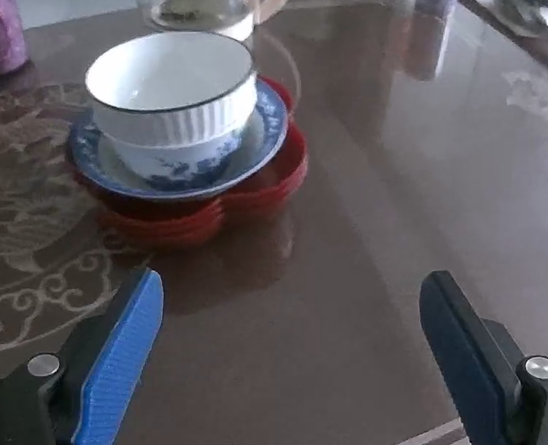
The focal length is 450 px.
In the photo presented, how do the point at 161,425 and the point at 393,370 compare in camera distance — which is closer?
the point at 161,425

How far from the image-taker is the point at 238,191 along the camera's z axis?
321mm

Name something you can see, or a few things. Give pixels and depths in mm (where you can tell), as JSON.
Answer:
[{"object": "blue-and-white bowl", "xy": [175, 167], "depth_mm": 282}, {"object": "dark glossy table", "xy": [438, 185], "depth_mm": 367}, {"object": "white ribbed bowl", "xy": [175, 94]}, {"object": "blue patterned plate", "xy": [270, 128], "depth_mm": 308}]

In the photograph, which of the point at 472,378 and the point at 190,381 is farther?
the point at 190,381

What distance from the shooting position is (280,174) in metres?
0.31

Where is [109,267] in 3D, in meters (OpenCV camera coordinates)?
(-0.118, 0.035, 0.308)

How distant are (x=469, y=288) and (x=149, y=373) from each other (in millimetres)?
221

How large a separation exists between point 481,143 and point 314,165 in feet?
0.57

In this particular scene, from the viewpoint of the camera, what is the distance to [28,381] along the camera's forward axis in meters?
0.07

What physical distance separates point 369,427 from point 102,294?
0.19 metres

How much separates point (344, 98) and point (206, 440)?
35.0cm

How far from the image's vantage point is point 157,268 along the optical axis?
1.015ft

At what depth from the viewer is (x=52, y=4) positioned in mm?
1964

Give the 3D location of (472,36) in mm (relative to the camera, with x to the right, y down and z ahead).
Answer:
(292, -265, 570)

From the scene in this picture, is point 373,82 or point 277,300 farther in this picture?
point 373,82

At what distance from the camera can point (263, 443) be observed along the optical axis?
231 mm

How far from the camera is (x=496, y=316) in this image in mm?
282

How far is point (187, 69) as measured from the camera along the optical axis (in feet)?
0.97
